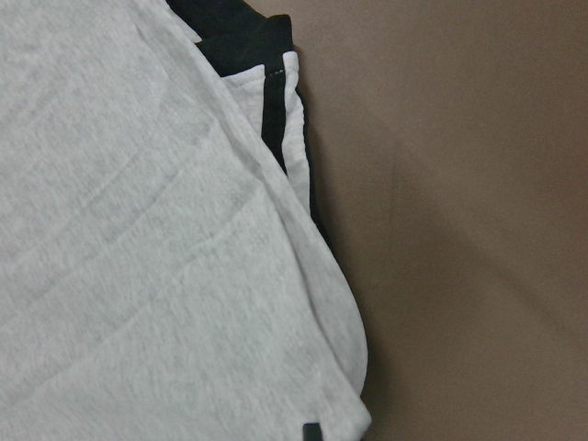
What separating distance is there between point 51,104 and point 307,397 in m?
0.211

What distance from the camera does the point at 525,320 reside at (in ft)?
0.631

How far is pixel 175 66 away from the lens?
0.225m

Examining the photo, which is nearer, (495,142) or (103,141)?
(495,142)

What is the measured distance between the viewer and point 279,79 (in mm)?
212

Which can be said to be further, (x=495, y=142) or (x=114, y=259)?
(x=114, y=259)

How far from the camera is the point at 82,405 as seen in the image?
226mm

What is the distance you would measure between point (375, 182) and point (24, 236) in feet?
0.649

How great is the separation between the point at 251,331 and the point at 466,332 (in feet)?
0.333

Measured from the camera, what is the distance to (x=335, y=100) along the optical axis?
21.2cm

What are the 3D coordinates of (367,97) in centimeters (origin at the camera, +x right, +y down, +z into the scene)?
(3.6, -6.0, 20.9)

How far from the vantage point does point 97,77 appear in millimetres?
236

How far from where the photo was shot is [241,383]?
20.9 cm

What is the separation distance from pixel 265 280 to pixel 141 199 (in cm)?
8.0

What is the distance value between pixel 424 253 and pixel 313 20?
5.07 inches

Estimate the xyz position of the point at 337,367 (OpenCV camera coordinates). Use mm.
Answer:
(19, 68, 193)

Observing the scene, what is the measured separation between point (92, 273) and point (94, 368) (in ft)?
0.167

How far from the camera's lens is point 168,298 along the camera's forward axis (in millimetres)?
221

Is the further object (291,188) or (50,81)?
(50,81)

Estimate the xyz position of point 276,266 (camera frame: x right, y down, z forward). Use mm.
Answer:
(-9, 24, 209)

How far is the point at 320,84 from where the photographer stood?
214mm
